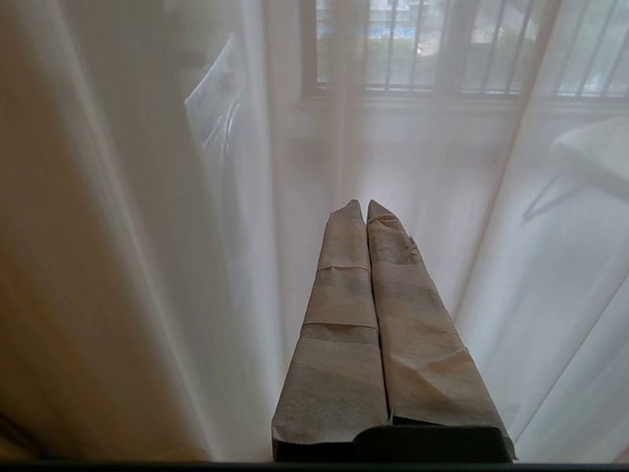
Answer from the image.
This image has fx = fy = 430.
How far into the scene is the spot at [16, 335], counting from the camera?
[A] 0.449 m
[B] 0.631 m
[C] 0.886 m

[B] 0.631 m

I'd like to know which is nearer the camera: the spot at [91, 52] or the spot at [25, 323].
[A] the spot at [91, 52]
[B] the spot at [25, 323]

[A] the spot at [91, 52]

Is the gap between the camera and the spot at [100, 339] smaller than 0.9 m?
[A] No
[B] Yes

[B] Yes

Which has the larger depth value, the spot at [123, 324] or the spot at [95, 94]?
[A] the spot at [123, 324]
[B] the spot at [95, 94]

[A] the spot at [123, 324]

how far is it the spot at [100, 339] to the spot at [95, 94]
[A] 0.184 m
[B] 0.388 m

[B] 0.388 m

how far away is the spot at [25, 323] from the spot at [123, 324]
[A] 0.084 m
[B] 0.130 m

[B] 0.130 m

